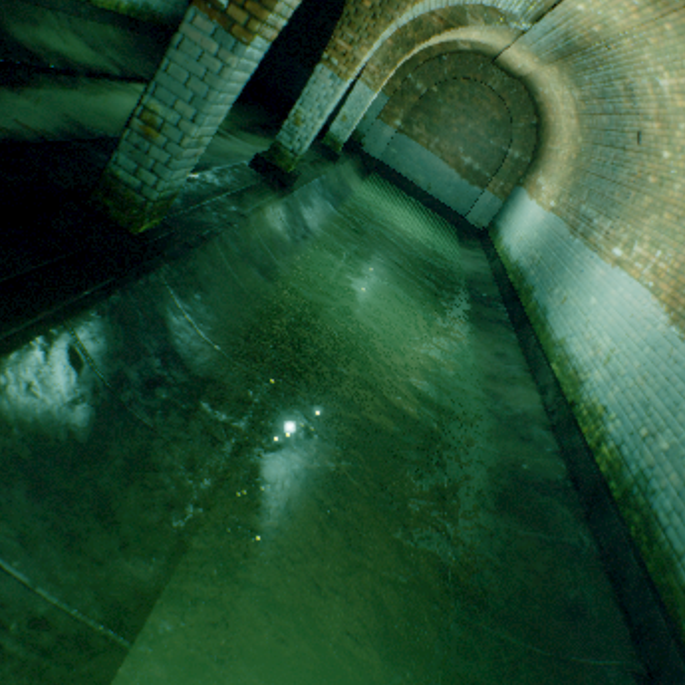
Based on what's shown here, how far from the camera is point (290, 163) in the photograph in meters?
9.34

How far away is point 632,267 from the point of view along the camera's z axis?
780 cm

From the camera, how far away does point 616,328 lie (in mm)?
7387

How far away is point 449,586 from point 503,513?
132cm

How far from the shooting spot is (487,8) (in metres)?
11.1

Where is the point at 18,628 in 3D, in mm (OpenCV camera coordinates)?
(-1199, 1059, 2768)

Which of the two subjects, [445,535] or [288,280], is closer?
[445,535]

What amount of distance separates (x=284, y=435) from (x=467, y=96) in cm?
1566

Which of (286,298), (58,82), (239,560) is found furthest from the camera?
(58,82)

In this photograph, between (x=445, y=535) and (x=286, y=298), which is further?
(x=286, y=298)

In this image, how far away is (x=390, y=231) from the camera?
45.4 ft

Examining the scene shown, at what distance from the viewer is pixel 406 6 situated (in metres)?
8.11

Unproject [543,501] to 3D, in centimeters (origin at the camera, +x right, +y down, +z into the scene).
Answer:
(188, 144, 589)

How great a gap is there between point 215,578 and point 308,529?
0.84 m

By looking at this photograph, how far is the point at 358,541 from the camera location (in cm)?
453

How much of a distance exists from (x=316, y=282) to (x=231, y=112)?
8.66 m

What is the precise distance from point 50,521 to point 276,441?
6.47 ft

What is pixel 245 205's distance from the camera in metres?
7.66

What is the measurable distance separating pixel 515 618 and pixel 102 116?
820 cm

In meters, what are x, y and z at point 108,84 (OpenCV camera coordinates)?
(-3.82, -4.31, 10.68)

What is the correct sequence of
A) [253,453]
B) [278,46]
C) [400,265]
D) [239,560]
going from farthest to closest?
[278,46] → [400,265] → [253,453] → [239,560]

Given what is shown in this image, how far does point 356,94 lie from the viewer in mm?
13497

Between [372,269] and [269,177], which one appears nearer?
[269,177]
